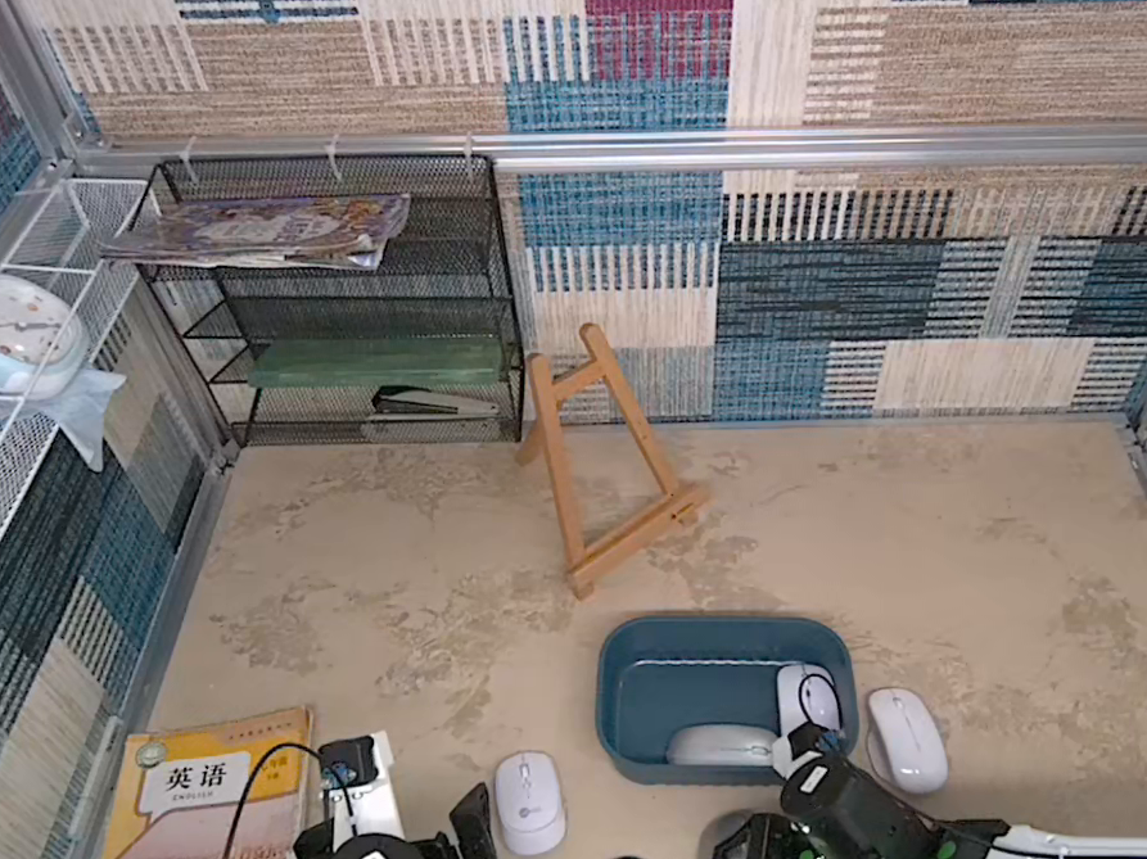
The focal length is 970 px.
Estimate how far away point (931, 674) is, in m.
1.008
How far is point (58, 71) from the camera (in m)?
0.891
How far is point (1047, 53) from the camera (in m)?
0.903
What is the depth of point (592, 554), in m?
1.048
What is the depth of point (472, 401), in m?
1.091
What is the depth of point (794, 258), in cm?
108.8
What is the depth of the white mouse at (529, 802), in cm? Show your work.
Endpoints: (529, 747), (529, 858)
Real size ≈ 10.0 cm
Size in pixels = 858 - 747 = 111 px
Distance = focal length * real size / size in pixels = 970 * 10.0 / 111 = 87.4 cm
